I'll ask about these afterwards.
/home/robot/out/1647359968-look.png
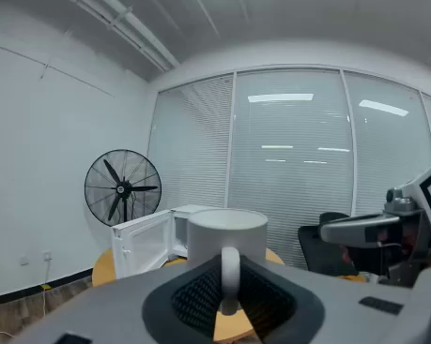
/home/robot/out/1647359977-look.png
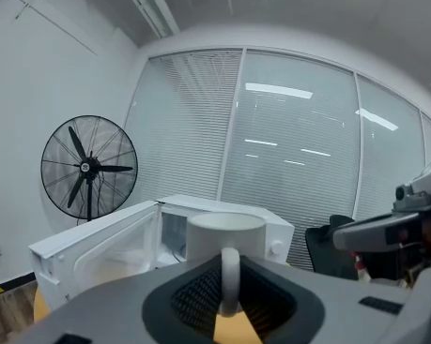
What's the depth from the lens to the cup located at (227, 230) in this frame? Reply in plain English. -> The cup located at (227, 230) is at a depth of 4.3 inches.
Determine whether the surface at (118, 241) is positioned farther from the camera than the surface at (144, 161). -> no
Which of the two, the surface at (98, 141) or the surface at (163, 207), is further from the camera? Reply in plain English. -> Of the surface at (98, 141) and the surface at (163, 207), the more remote from the camera is the surface at (98, 141).
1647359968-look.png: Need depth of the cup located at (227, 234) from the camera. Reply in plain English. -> Judging by eye, the cup located at (227, 234) is 4.3 inches from the camera.
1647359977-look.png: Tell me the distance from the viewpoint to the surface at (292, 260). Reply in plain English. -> Seen from the camera, the surface at (292, 260) lies at a depth of 33.9 inches.
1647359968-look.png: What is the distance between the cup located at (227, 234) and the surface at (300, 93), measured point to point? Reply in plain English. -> In the real scene, the cup located at (227, 234) and the surface at (300, 93) are separated by 59.4 inches, point to point.
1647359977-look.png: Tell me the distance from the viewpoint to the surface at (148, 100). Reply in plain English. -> Relative to the camera, the surface at (148, 100) sits at a depth of 51.4 inches.
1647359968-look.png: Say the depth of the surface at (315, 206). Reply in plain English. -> The distance between the lens and the surface at (315, 206) is 37.7 inches.
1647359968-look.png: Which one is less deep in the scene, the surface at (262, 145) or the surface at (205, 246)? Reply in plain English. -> The nearer to the camera, of the surface at (262, 145) and the surface at (205, 246), is the surface at (205, 246).
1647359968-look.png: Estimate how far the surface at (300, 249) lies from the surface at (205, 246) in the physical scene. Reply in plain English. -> Measured point to point, the surface at (205, 246) and the surface at (300, 249) are 48.3 inches apart.
